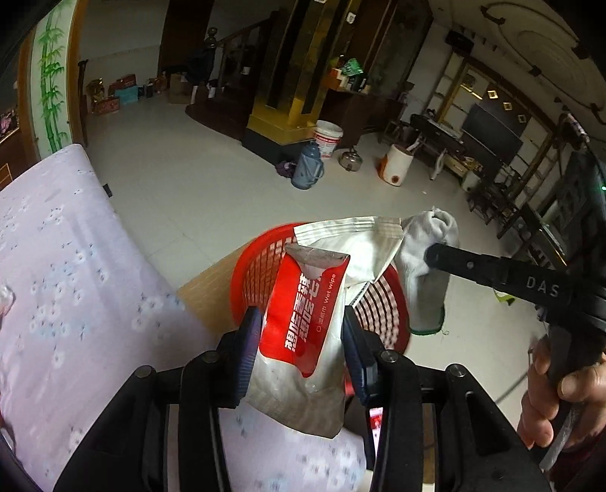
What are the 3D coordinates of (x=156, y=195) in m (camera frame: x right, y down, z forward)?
(-1.001, -0.386, 1.343)

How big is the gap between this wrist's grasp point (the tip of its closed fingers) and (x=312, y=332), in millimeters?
29

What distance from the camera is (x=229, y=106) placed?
222.5 cm

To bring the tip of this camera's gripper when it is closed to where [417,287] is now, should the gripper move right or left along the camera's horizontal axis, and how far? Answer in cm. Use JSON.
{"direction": "right", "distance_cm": 9.1}

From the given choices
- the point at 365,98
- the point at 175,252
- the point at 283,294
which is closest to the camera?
the point at 283,294

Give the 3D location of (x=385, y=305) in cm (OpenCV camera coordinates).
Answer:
(10.9, 7.0, 28.4)

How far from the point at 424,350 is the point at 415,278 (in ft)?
4.18

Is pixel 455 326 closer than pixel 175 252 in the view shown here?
No

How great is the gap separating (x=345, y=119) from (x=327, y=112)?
0.21 meters

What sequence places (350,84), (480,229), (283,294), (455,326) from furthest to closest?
1. (480,229)
2. (350,84)
3. (455,326)
4. (283,294)

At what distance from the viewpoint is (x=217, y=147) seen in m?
1.93

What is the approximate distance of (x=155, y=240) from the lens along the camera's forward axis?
1.13 metres

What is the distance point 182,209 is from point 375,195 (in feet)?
5.41

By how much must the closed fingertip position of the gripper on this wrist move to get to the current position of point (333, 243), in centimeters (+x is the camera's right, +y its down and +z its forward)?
(1.9, -4.0, 0.6)

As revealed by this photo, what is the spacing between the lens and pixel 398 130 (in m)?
3.35

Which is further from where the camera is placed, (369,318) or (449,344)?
(449,344)

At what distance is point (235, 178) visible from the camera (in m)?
1.67

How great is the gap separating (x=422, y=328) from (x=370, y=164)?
2755 mm

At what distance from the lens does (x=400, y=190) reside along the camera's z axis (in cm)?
233.2

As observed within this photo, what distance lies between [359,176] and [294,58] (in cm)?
132.5

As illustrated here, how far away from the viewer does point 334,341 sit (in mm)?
97

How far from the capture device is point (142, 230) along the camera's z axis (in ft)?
3.73

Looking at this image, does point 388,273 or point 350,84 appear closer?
point 388,273

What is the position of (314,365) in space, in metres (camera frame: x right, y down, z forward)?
(0.006, 0.051, 0.096)

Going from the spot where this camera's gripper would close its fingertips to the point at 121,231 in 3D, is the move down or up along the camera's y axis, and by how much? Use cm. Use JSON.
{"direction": "up", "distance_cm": 6.2}

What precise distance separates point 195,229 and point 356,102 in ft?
6.75

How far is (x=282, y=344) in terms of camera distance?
0.11m
